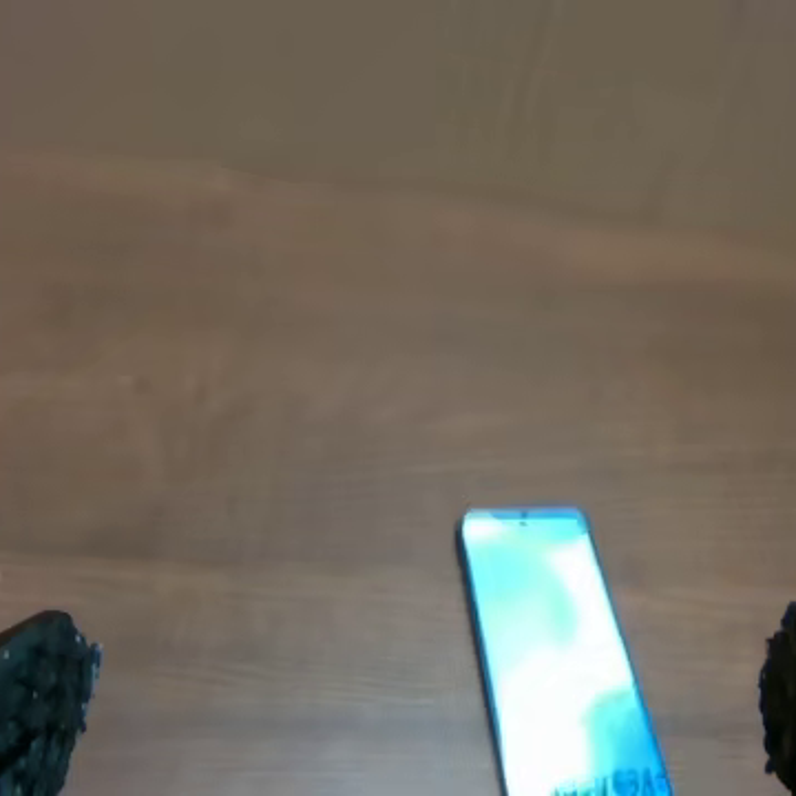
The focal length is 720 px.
Input: Does the phone at (x=571, y=721) appear on the left or right relative to the tool tip?
Output: right
Input: Robot, how far up or down in your own frame do you need to shift to line up with the phone at (x=571, y=721)?
Output: down: 8.1 inches
Input: Distance from the jaw tips to the phone at (x=571, y=721) along the approach axis?
Output: 6.3 inches
